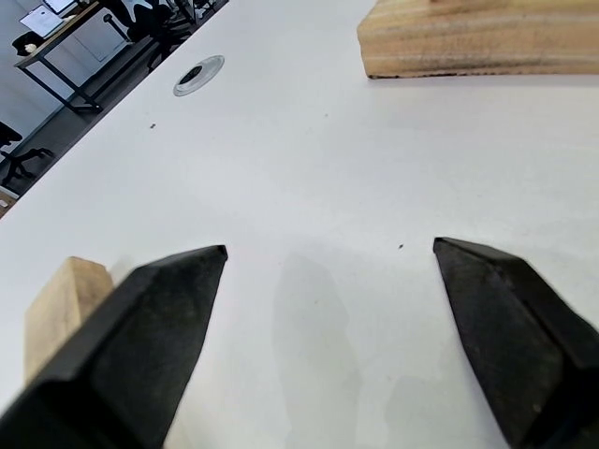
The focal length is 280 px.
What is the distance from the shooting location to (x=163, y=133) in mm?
281

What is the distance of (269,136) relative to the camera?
0.208m

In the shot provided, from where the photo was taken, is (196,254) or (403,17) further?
(403,17)

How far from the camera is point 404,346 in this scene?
100 millimetres

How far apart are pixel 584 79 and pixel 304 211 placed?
0.484ft

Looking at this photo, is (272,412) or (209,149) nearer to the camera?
(272,412)

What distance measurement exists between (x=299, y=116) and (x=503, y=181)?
5.52 inches

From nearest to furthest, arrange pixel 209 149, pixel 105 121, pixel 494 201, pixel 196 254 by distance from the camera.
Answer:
pixel 196 254 < pixel 494 201 < pixel 209 149 < pixel 105 121

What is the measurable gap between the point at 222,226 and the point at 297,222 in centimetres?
5.3

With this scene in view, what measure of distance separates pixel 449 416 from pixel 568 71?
164mm

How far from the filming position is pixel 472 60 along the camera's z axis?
0.505 feet

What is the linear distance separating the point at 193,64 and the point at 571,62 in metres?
0.380

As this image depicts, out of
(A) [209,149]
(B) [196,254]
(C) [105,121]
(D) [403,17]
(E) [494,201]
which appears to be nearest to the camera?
(B) [196,254]

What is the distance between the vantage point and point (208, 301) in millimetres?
88

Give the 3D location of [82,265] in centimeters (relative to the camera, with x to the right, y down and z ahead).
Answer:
(-14.8, 1.7, 18.0)

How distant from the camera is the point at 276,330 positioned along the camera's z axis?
0.122 m

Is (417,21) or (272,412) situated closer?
(272,412)

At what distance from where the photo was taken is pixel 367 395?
0.097 m

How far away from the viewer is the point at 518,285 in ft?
0.200

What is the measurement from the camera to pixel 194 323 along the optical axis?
0.257ft

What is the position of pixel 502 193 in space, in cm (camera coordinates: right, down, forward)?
(7.6, -1.9, 11.7)

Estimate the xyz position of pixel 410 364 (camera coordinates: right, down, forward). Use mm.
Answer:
(32, 43, 96)

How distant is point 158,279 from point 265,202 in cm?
11.2
